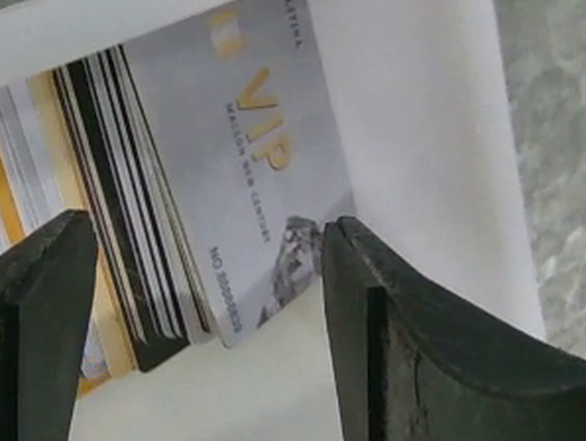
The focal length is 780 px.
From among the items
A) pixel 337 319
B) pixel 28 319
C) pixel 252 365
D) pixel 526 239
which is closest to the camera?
pixel 28 319

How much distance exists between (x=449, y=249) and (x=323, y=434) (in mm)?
50

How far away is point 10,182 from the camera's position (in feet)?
0.572

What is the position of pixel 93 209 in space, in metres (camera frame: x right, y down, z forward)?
(-0.048, -0.003, 0.184)

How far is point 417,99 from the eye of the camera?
0.549 ft

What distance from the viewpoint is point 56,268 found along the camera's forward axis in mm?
123

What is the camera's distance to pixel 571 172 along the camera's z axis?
0.282 meters

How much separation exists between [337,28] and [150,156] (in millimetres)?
53

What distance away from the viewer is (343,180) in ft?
0.678

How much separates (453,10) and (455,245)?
58 mm

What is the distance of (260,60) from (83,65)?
0.042m

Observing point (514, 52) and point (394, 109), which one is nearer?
point (394, 109)

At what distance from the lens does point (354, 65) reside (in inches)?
7.16

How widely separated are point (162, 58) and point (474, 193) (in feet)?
0.241

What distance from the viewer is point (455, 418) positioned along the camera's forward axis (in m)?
0.066

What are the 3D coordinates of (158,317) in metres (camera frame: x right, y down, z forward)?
(-0.035, 0.025, 0.201)

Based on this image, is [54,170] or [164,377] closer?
[54,170]

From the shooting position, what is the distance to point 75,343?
0.451 feet

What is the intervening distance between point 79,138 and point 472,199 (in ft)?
0.294

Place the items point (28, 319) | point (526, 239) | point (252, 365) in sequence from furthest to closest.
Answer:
point (252, 365) > point (526, 239) > point (28, 319)

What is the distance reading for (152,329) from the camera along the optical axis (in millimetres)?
203

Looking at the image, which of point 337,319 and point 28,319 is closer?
point 28,319

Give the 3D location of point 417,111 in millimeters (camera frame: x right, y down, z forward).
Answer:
(27, -24, 169)
